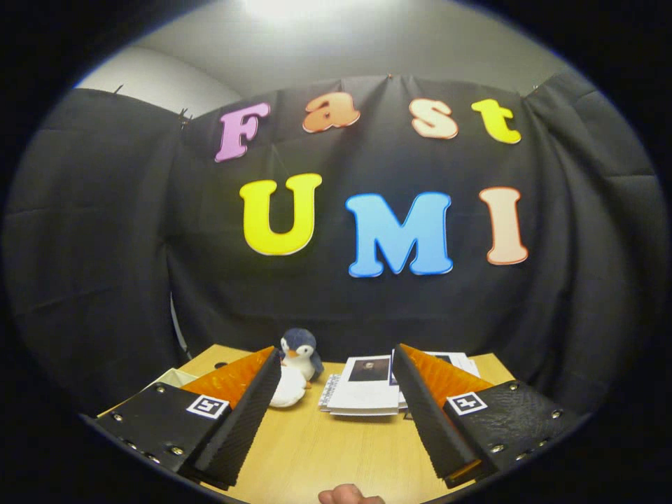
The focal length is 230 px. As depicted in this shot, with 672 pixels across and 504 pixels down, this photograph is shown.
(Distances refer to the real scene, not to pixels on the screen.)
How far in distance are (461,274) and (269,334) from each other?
80.2 cm

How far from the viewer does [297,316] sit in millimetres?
851

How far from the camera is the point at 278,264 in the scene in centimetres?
86.8

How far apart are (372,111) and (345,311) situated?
0.933 meters

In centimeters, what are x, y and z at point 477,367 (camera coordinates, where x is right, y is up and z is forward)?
(50.4, -46.1, 60.0)

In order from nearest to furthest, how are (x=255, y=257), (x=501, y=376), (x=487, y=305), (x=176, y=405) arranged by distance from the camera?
(x=176, y=405), (x=501, y=376), (x=487, y=305), (x=255, y=257)

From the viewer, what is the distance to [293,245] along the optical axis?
849 mm

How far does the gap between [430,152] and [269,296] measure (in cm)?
89.6

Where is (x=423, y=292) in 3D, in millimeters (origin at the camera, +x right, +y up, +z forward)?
(302, -158, 745)

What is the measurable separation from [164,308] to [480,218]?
1.556 metres

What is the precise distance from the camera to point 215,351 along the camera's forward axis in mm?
831

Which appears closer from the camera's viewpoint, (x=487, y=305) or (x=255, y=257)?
(x=487, y=305)

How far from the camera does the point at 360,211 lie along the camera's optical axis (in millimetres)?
794

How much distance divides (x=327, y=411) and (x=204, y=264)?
882mm

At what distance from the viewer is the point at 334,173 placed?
817mm

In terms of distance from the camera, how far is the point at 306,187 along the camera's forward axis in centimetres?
83.8

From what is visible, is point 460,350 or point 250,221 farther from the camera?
point 250,221

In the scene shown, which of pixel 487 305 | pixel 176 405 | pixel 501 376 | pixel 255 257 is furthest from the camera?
pixel 255 257

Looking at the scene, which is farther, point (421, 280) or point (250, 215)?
point (250, 215)

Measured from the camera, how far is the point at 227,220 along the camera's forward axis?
0.927 m

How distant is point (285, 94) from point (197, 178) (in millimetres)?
673

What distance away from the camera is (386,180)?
77.4cm

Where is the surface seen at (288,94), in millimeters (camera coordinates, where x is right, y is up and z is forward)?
(-242, 924, 881)
